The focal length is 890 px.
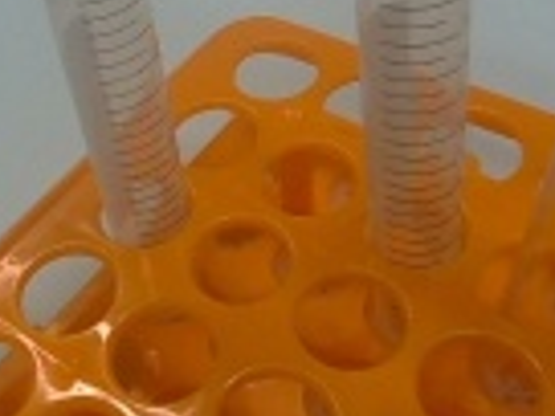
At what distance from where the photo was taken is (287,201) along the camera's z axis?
181mm

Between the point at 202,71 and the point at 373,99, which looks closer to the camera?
the point at 373,99

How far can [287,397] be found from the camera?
15.0 centimetres

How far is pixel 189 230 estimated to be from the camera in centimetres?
16.7

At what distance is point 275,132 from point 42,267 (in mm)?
53

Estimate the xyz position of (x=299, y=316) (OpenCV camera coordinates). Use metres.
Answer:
(0.003, 0.018, 0.156)

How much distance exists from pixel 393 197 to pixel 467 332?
0.95 inches

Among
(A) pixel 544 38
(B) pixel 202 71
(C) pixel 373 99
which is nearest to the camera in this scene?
(C) pixel 373 99

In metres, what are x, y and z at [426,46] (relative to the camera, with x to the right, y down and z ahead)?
(0.021, -0.024, 0.131)

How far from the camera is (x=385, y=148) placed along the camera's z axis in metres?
0.15

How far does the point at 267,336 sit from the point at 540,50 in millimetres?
147

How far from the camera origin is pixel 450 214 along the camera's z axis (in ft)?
0.51

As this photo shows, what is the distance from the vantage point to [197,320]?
6.13 inches

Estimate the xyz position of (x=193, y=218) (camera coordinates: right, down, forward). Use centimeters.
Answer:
(-1.6, 0.2, 16.9)

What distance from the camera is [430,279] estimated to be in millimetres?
159

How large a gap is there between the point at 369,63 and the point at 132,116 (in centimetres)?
4.0

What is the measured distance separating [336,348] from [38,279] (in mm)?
65

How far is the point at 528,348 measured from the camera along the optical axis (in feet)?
0.49

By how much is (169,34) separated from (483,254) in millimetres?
148

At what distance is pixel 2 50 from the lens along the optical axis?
277mm

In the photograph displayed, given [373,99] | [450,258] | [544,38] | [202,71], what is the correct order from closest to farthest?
[373,99]
[450,258]
[202,71]
[544,38]
